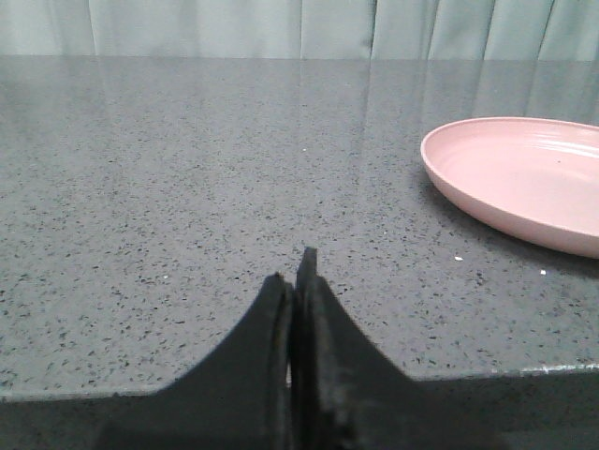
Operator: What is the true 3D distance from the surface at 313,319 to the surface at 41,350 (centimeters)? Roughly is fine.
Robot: 15
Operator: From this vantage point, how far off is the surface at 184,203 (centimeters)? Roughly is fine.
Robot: 30
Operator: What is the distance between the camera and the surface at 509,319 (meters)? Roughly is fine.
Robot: 0.21
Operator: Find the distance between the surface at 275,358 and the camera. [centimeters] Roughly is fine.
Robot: 8
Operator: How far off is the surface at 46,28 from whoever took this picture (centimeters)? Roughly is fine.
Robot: 69
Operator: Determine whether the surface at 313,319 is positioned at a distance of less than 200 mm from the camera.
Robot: Yes.
